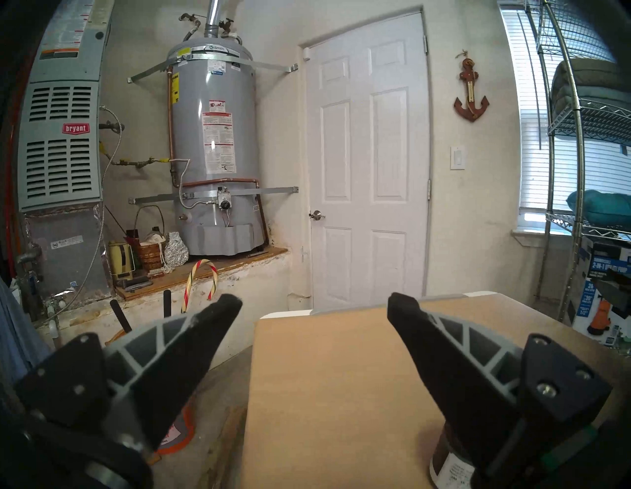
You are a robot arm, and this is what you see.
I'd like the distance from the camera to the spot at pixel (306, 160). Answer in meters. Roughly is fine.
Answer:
1.7 metres
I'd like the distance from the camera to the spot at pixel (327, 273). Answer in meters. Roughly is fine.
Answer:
1.8 metres
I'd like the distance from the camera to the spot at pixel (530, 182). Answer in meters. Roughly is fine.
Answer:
1.0 metres
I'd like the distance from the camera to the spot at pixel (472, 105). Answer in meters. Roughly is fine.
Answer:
1.0 metres
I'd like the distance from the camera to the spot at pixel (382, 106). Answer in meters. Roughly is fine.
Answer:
1.3 metres
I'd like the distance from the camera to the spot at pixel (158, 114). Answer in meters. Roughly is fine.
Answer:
1.6 metres
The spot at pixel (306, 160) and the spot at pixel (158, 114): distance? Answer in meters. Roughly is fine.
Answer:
1.2 metres
